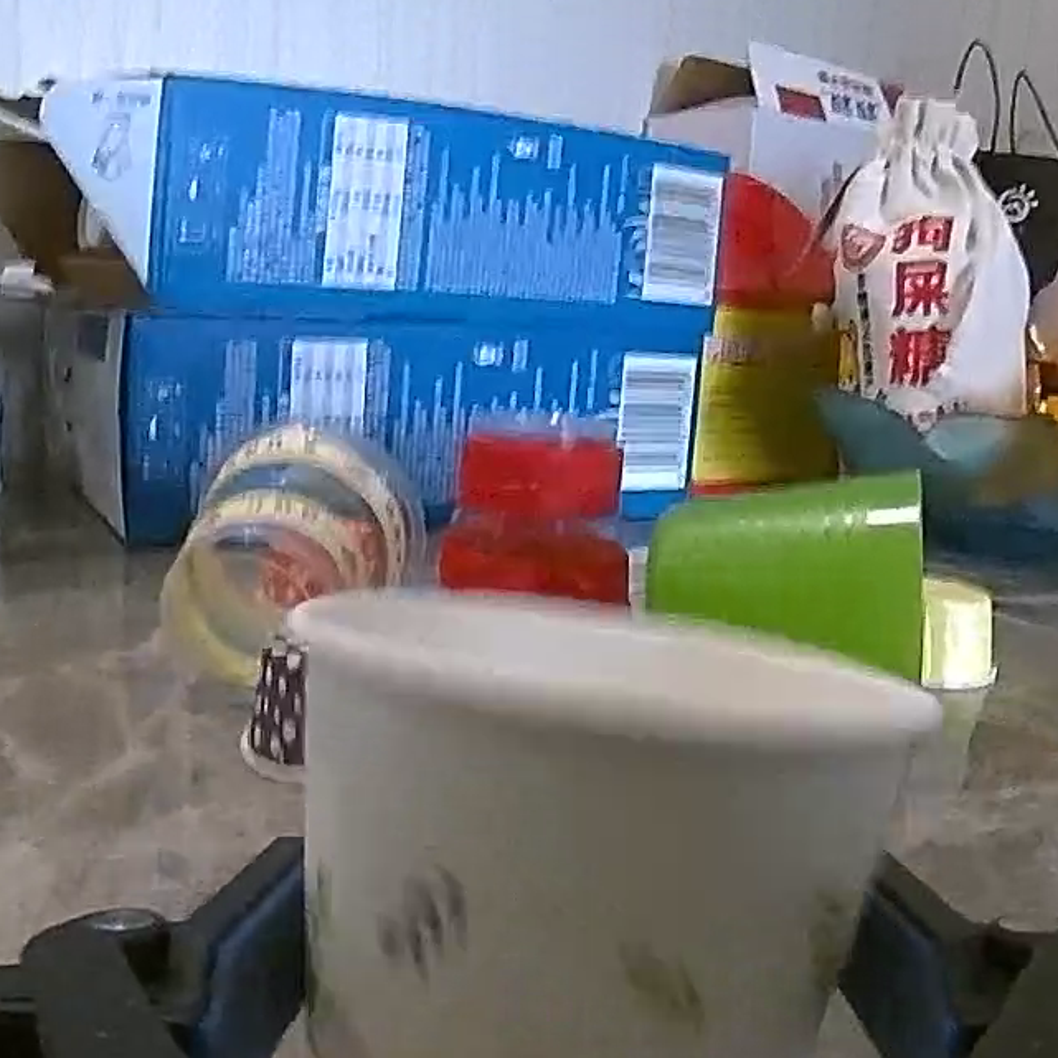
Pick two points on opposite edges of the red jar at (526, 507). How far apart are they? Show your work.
True size ≈ 5.4 cm
Edge pixels: (457, 502), (615, 514)
Size in the image = √((615 - 457)² + (514 - 502)²) = 158 px
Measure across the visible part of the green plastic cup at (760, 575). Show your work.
True size ≈ 8.0 cm
Edge pixels: (648, 573), (922, 578)
Size in the image = √((922 - 648)² + (578 - 573)²) = 274 px
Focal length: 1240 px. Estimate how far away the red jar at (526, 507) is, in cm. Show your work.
Depth = focal length × true size / size in the image = 1240 × 5.4 / 158 = 42.4 cm
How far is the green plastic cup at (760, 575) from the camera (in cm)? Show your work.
Depth = focal length × true size / size in the image = 1240 × 8.0 / 274 = 36.2 cm
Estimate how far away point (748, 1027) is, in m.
0.11
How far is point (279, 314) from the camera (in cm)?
52.3
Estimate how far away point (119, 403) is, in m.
0.51
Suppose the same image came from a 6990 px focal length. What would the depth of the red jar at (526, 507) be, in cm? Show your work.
Depth = focal length × true size / size in the image = 6990 × 5.4 / 158 = 238.9 cm
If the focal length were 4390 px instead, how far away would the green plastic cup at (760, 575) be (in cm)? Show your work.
Depth = focal length × true size / size in the image = 4390 × 8.0 / 274 = 128.2 cm
